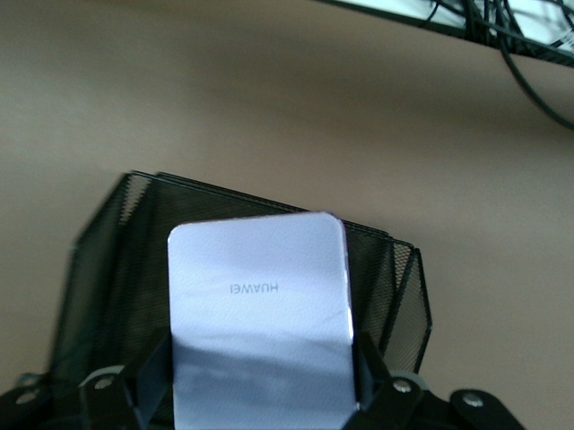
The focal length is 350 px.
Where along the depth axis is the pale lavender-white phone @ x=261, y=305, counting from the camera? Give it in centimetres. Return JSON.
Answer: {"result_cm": 14}
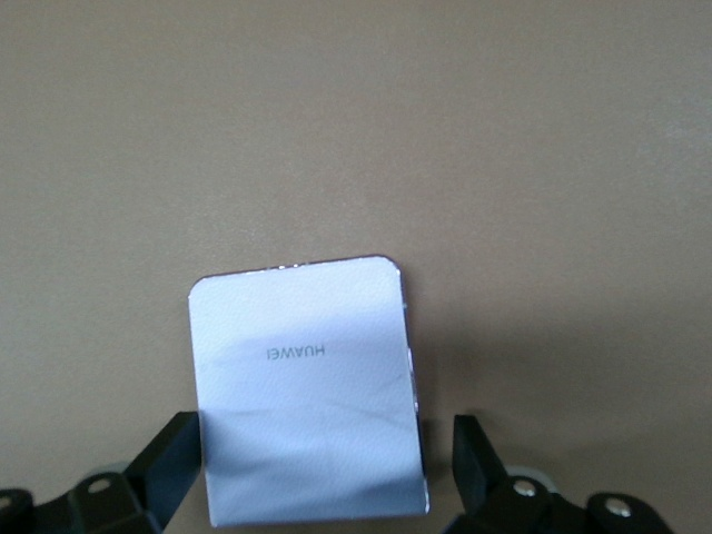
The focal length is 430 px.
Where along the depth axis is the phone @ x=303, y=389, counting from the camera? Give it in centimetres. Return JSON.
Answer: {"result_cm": 14}
